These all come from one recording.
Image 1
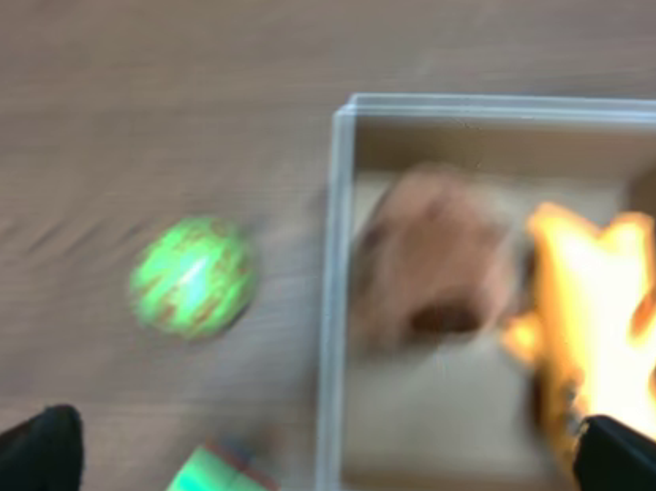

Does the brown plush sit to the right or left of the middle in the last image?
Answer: Right.
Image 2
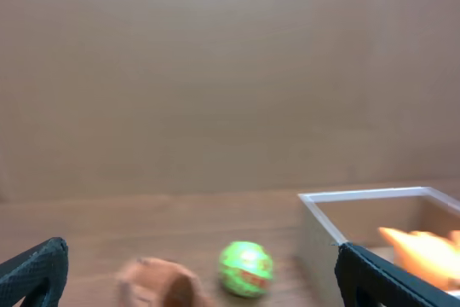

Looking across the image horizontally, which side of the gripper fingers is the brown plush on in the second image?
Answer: Left.
